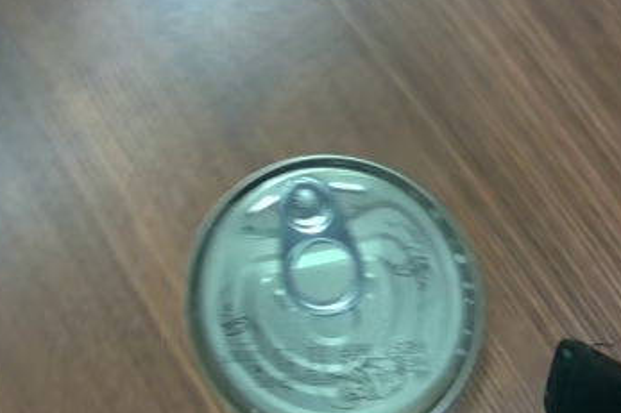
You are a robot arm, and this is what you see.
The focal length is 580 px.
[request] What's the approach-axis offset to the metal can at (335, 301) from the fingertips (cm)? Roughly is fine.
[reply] around 6 cm
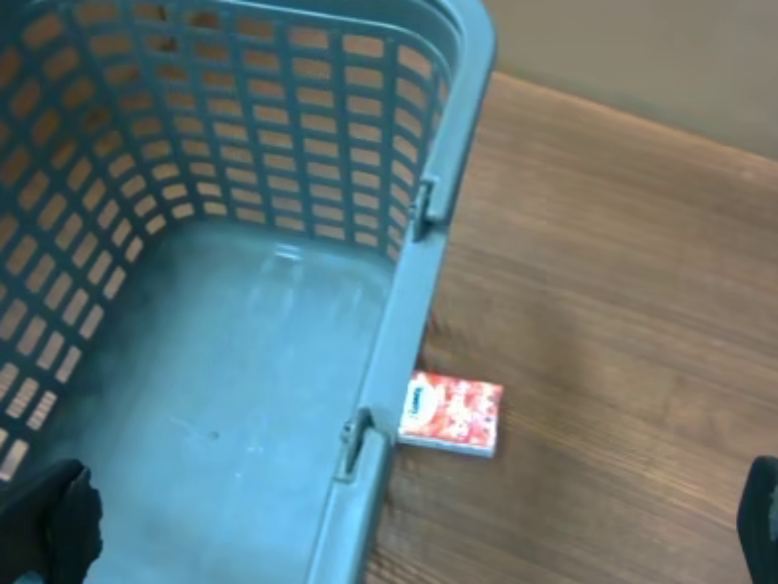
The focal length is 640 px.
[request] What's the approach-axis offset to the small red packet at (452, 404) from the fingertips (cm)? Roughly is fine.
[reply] around 31 cm
